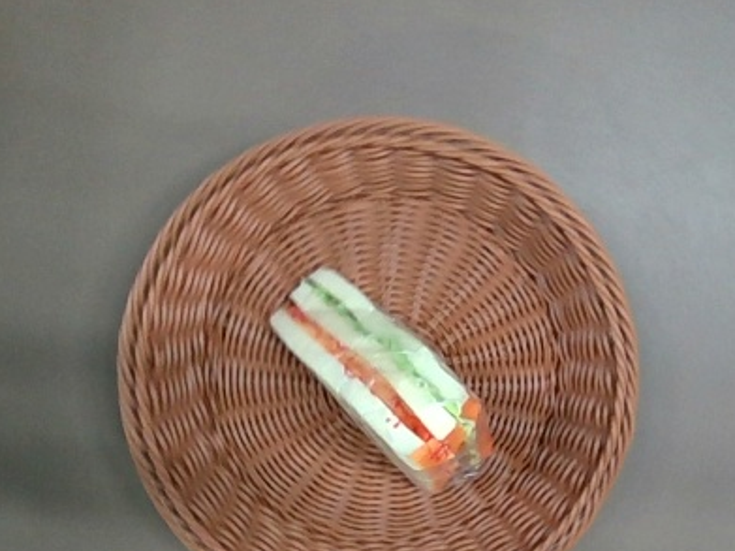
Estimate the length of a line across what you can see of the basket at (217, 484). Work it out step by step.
Physical size ~ 29.1 cm
Opposite edges: (119, 373), (636, 373)
Size in the image = 636 - 119 = 517 px
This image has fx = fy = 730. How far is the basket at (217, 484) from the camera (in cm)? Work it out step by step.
Distance from the camera = focal length * physical size / size in the image = 730 * 29.1 / 517 = 41.1 cm
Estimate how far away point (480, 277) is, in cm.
44.5
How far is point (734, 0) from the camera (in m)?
0.44
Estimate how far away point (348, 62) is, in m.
0.43
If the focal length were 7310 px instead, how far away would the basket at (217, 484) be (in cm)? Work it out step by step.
Distance from the camera = focal length * physical size / size in the image = 7310 * 29.1 / 517 = 411.5 cm
